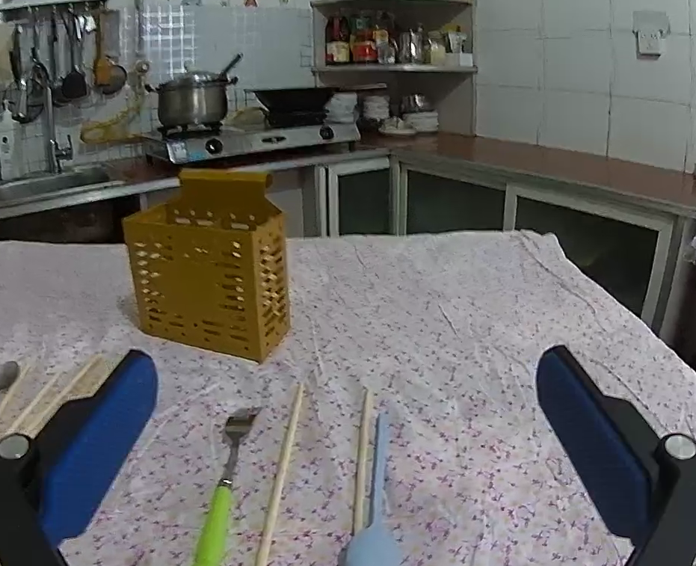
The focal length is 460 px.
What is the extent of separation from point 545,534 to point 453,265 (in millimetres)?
445

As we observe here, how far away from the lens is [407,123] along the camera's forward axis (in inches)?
79.74

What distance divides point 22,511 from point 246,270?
0.359m

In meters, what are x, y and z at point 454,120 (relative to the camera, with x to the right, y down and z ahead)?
(0.516, -0.764, 2.062)

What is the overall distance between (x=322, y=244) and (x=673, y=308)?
98.2cm

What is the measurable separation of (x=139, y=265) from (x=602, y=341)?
1.604 ft

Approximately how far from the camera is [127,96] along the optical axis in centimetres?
152.2

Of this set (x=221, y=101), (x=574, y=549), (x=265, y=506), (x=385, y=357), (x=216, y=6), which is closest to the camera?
(x=574, y=549)

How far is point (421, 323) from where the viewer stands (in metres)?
0.501

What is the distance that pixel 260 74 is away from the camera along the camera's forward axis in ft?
6.068

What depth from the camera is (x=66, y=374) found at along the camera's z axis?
39.1cm

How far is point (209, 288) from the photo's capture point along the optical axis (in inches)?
16.75

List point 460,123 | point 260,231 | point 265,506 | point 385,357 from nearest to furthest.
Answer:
point 265,506 → point 260,231 → point 385,357 → point 460,123

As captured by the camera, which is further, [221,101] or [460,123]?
[460,123]

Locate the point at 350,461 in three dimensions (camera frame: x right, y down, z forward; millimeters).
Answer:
(2, 132, 322)

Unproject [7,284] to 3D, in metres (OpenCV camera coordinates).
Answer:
(-0.506, 0.022, 0.553)

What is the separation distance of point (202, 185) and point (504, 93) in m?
1.741

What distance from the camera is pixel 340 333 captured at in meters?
0.487

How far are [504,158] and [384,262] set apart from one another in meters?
0.998

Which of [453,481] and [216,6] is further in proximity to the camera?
[216,6]

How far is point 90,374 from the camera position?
1.302 ft

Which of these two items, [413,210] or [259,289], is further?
[413,210]

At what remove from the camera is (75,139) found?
4.655 ft
